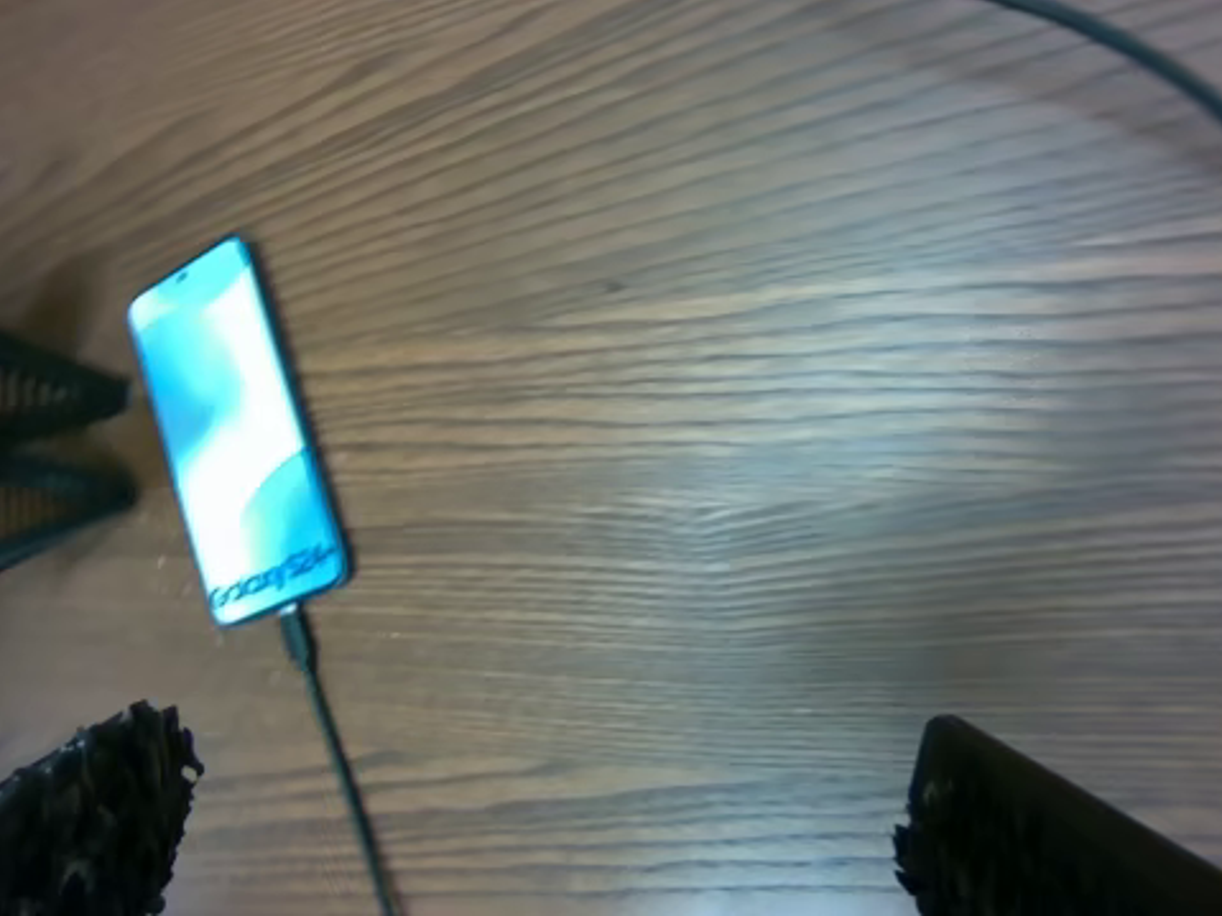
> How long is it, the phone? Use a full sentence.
Tip to tip, the phone measures about 15.6 centimeters.
